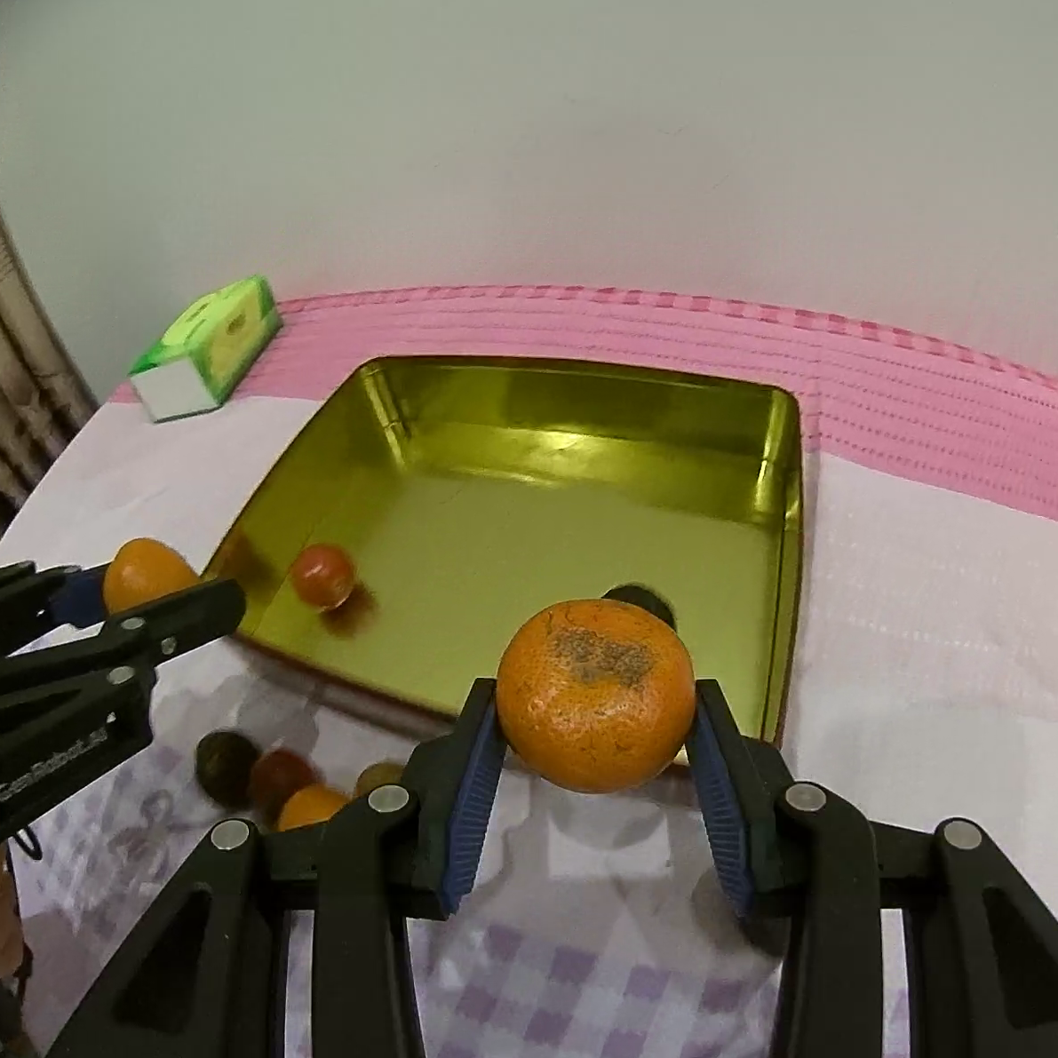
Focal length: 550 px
the dark wrinkled fruit seen at (x=225, y=758) is the destination; in depth from the camera, the larger orange mandarin seen at (x=595, y=694) goes farther
Pushing the small red tomato seen at (x=323, y=573) to the larger orange mandarin seen at (x=595, y=694) moves it, in depth from the camera, closer
The direction the small red tomato seen at (x=323, y=573) must move sideways to be horizontally centred in the image is right.
Since the larger orange mandarin seen at (x=595, y=694) won't move, the dark wrinkled fruit seen at (x=225, y=758) must go to the right in the image to meet it.
The small red tomato seen at (x=323, y=573) is the target; the vertical direction the dark wrinkled fruit seen at (x=225, y=758) needs to travel in the image is up.
